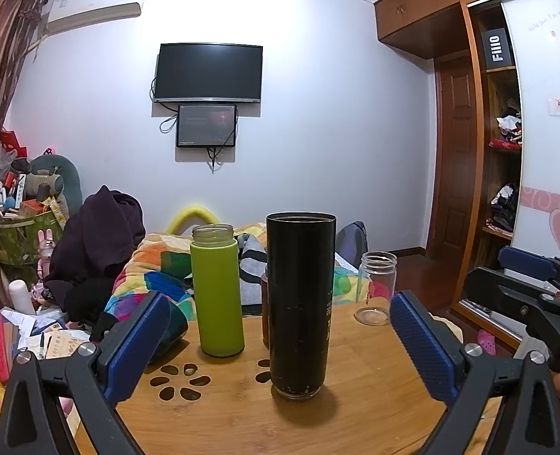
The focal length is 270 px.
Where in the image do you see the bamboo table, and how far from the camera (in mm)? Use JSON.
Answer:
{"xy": [238, 435], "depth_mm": 202}

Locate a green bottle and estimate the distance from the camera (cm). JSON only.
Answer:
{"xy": [217, 290], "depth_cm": 32.1}

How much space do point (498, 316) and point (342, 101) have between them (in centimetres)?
190.2

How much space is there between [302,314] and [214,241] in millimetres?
145

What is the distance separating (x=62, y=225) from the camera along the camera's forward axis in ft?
4.168

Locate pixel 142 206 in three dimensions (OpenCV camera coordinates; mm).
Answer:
(-969, -137, 1688)

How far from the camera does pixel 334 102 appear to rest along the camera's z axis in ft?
6.208

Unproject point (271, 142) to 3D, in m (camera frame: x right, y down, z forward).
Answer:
(-0.062, -0.608, 1.840)

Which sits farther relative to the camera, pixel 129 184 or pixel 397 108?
pixel 397 108

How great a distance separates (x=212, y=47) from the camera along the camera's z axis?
4.864ft

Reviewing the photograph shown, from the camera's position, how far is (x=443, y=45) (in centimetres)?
161.2

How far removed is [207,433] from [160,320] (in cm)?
20.0

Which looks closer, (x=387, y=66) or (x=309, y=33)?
(x=309, y=33)

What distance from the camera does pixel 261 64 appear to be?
63.47 inches

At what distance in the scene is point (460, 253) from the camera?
2051mm

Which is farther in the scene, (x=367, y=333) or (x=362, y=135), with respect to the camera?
(x=362, y=135)

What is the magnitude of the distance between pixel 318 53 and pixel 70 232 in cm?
202.3

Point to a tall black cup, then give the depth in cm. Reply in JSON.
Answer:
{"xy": [301, 305], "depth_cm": 22.5}

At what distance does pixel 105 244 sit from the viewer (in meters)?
0.822

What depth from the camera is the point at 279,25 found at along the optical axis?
5.283ft
